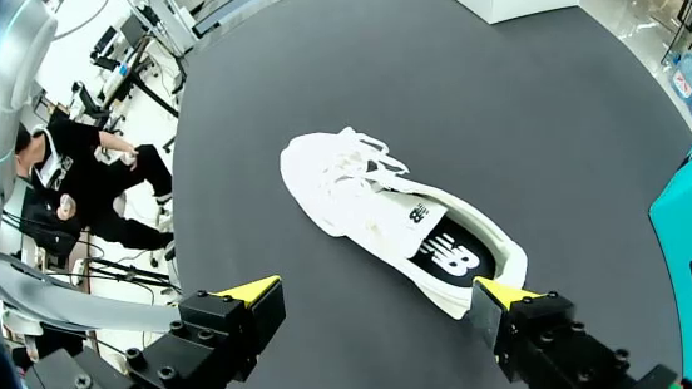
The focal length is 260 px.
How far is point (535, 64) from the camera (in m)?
0.34
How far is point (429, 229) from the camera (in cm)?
19.6
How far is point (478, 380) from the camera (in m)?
0.21
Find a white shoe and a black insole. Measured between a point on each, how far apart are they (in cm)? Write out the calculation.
White shoe: pixel (344, 178), depth ~ 23.8 cm
Black insole: pixel (453, 254), depth ~ 23.5 cm
Gap across the image ~ 12.3 cm
Depth gap = 23.8 - 23.5 = 0.3 cm
Distance = sqrt(gap across the image**2 + depth gap**2) = sqrt(12.3**2 + 0.3**2) = 12.3 cm
